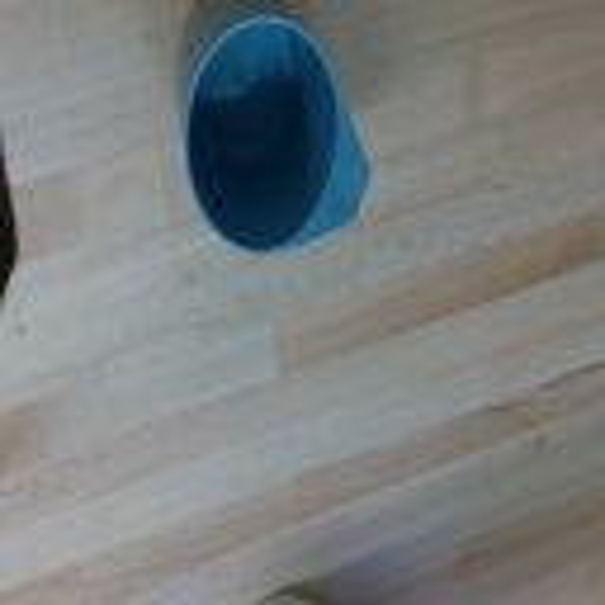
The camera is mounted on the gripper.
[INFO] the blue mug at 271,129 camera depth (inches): 14.8
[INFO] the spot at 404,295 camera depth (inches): 17.4
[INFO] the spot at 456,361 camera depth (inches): 18.7
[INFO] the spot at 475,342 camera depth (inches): 18.6
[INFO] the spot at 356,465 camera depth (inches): 19.1
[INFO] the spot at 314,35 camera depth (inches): 14.5
